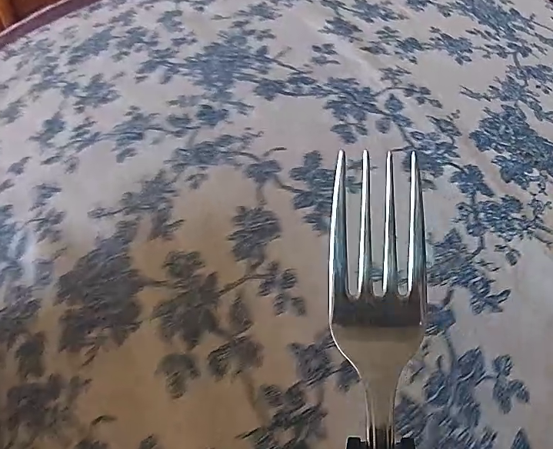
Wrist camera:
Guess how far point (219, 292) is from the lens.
Point (219, 292) has a depth from the camera of 20.4 centimetres.
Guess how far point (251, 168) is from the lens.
Point (251, 168) has a depth from the camera of 25.3 centimetres.
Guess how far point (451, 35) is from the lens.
Point (451, 35) has a depth from the camera of 33.7 centimetres.
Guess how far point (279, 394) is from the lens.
Point (279, 394) has a depth from the camera of 16.8 centimetres.
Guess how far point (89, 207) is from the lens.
Point (89, 207) has a depth from the camera of 25.9 centimetres.
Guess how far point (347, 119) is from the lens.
Point (347, 119) has a depth from the camera of 27.1 centimetres.
